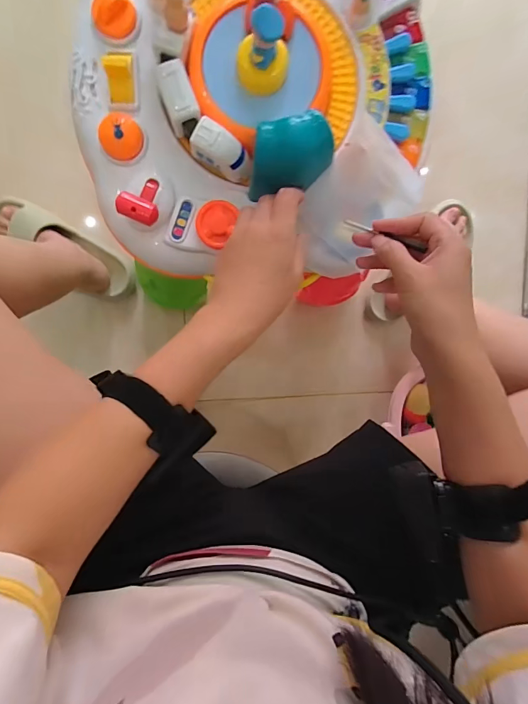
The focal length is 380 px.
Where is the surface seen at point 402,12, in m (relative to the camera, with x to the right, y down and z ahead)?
(0.145, -0.356, 0.398)

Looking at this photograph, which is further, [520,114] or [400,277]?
[520,114]

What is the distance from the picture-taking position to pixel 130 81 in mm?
364

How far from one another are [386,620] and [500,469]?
0.620ft

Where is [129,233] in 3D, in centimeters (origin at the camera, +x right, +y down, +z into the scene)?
(-14.5, -12.7, 40.8)

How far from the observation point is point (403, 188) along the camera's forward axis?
1.318 feet

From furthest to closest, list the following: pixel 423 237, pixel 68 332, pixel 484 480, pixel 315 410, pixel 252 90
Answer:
pixel 315 410
pixel 68 332
pixel 252 90
pixel 423 237
pixel 484 480

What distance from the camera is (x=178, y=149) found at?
1.269ft

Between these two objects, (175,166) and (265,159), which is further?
(175,166)

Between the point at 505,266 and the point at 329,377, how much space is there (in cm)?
40.1

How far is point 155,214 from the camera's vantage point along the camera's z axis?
0.37 meters

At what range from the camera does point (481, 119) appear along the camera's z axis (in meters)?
0.72

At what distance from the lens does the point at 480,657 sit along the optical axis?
0.793 ft

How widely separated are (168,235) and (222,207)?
2.49 inches

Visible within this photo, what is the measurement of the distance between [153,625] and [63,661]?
0.06 m

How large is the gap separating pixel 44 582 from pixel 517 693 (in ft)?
0.88

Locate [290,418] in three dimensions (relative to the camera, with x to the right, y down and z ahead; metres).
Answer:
(0.052, 0.130, 0.739)

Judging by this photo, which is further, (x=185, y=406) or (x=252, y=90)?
(x=252, y=90)

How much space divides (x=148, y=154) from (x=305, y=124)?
164 mm

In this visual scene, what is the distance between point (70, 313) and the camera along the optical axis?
2.210 feet

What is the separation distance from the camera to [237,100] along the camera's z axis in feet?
1.20

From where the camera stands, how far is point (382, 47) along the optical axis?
0.39 metres

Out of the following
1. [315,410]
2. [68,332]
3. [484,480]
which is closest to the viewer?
[484,480]
